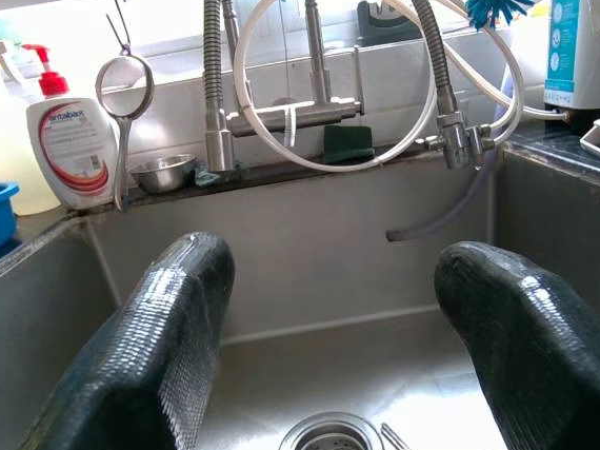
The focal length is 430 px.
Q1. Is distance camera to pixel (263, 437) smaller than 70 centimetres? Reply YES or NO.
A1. YES

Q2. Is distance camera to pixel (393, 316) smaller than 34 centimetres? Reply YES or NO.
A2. NO

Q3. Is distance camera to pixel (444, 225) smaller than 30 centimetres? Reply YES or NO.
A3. NO

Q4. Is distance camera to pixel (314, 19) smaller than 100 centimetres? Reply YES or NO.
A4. YES

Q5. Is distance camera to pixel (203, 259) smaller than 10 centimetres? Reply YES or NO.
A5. YES

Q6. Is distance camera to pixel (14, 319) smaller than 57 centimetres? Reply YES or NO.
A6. YES

